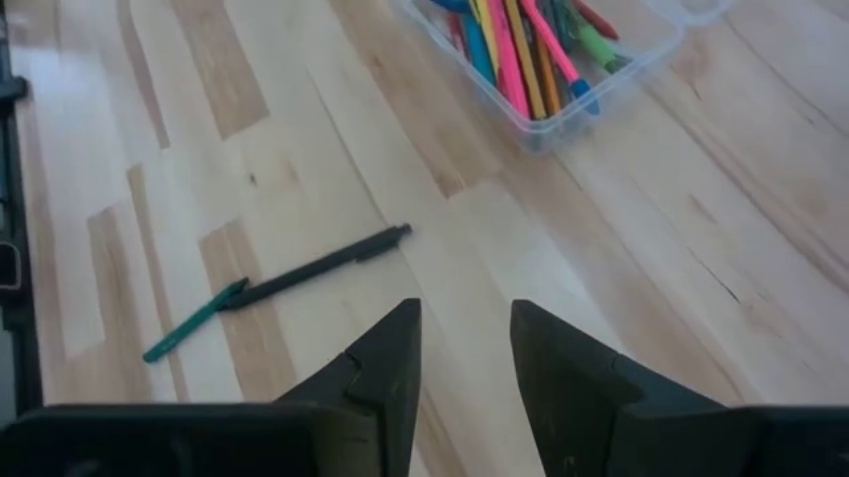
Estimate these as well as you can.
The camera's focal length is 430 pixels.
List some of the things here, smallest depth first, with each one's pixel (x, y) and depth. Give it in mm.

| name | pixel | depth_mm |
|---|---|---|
| pink marker | [560, 57] | 284 |
| pink marker | [510, 73] | 288 |
| yellow pencil | [549, 85] | 290 |
| yellow pencil | [527, 65] | 291 |
| black pen | [386, 240] | 292 |
| green pen | [585, 33] | 297 |
| green pen | [207, 312] | 300 |
| clear plastic container | [650, 31] | 312 |
| blue pen | [479, 56] | 313 |
| red pen | [597, 21] | 314 |
| red pen | [453, 19] | 338 |

